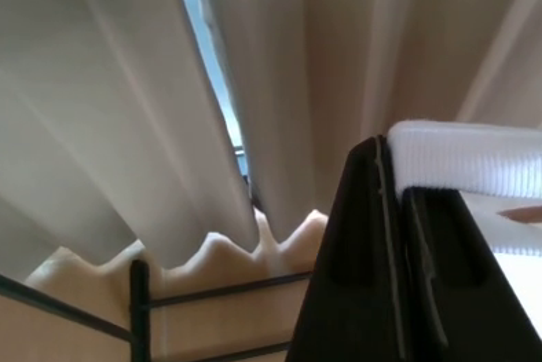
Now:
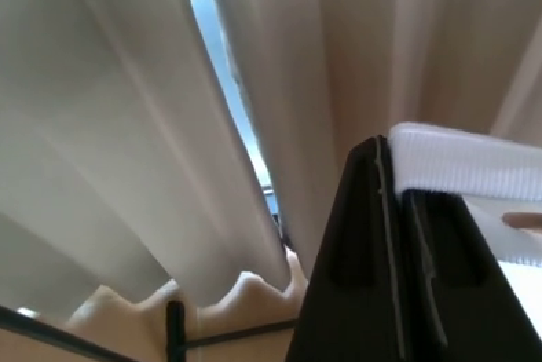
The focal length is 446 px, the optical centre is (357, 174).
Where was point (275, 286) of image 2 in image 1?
[243, 247]
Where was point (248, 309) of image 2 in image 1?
[214, 269]
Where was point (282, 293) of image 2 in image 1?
[250, 254]
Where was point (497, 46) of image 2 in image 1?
[476, 21]
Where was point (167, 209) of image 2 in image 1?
[135, 168]
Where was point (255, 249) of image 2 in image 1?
[224, 211]
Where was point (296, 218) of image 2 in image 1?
[267, 180]
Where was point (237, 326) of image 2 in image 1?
[203, 287]
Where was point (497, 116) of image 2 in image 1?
[471, 85]
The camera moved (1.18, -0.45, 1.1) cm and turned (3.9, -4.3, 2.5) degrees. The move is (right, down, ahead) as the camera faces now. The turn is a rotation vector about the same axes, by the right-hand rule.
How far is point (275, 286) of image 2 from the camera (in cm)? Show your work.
Same point in image 1: (243, 247)
Lens distortion: small
Corrected for the turn = (243, 247) rotated by (-3.9, 4.3, -2.5) degrees = (281, 281)
Disparity in x = 281 − 275 = 6 px, too small to triangulate
Estimated depth ≈ 119.8 cm
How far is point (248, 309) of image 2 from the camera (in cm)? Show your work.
Same point in image 1: (214, 269)
Lens distortion: small
Corrected for the turn = (214, 269) rotated by (-3.9, 4.3, -2.5) degrees = (253, 304)
Disparity in x = 253 − 248 = 5 px, too small to triangulate
Estimated depth ≈ 119.8 cm
